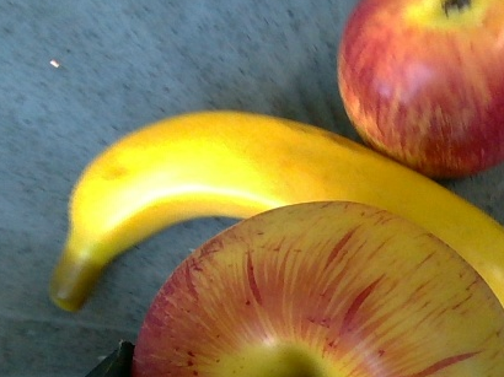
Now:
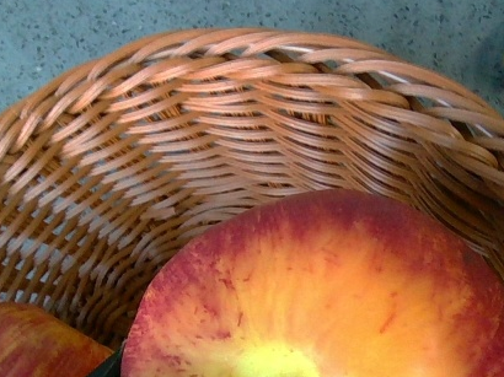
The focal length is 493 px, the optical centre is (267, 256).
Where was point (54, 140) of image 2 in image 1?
out of view
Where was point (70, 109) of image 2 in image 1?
out of view
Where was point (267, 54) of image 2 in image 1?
out of view
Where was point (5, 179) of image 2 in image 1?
out of view
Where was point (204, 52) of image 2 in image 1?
out of view
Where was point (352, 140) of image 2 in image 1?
out of view
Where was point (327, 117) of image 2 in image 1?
out of view
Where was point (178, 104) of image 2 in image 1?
out of view
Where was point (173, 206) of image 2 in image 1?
out of view
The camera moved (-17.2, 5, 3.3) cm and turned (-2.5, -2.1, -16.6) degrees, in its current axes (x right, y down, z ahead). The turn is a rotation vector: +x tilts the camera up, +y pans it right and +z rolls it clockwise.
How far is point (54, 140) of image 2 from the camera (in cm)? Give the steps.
Same point in image 1: out of view, so can't triangulate
Estimated depth ≈ 16.1 cm
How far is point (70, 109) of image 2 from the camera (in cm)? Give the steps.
Same point in image 1: out of view, so can't triangulate
Estimated depth ≈ 15.4 cm
